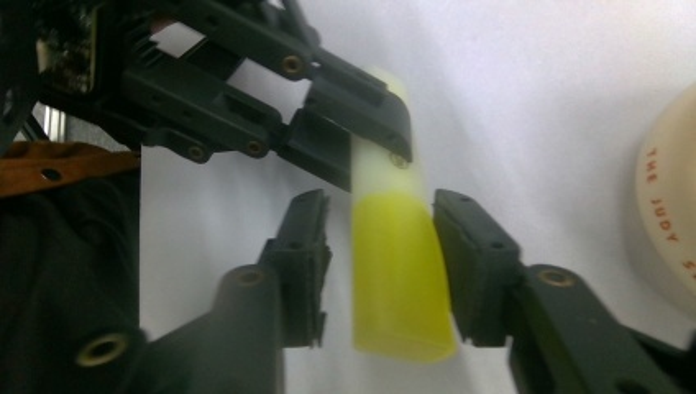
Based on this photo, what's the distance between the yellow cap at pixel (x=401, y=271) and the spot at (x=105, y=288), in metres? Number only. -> 0.257
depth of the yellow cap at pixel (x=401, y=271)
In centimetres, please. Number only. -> 7.9
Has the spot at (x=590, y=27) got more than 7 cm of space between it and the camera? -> yes
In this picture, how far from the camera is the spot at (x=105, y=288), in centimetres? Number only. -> 25.2
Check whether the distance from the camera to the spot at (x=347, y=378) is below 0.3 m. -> yes
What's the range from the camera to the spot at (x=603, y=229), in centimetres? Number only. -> 13.3
